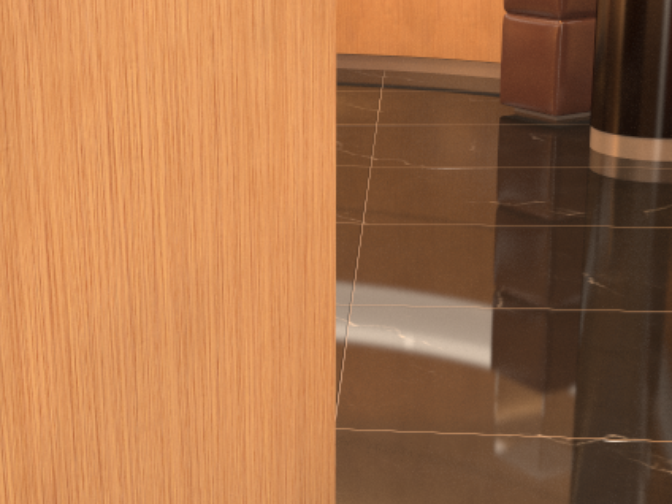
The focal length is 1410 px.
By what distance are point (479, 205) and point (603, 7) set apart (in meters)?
1.36

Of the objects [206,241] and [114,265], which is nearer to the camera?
[114,265]

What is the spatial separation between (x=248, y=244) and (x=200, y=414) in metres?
0.11

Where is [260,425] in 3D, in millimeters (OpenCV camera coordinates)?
(-48, 112, 904)

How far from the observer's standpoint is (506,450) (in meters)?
3.46

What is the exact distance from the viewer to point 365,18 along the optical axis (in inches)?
355

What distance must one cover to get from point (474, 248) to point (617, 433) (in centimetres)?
167

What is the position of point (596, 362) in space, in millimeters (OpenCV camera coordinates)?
(722, 309, 4046)

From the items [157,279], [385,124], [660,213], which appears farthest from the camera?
[385,124]

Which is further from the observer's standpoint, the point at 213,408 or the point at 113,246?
the point at 213,408

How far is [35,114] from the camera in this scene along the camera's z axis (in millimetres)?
644

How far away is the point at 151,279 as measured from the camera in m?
0.76

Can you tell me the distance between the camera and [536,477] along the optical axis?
3313mm

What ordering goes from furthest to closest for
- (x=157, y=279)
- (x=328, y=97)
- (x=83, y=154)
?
(x=328, y=97), (x=157, y=279), (x=83, y=154)

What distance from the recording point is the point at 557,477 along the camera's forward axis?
331 centimetres

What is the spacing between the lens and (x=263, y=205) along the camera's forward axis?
34.3 inches

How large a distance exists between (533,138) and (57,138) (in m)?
6.46

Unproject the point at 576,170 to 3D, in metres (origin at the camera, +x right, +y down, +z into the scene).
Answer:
(1.04, -0.36, 6.35)

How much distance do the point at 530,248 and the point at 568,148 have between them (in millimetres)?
1747

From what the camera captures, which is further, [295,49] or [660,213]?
[660,213]

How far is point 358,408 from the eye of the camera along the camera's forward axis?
3700 millimetres

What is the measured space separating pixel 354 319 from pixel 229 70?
359cm

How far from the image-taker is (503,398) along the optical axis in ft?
12.4
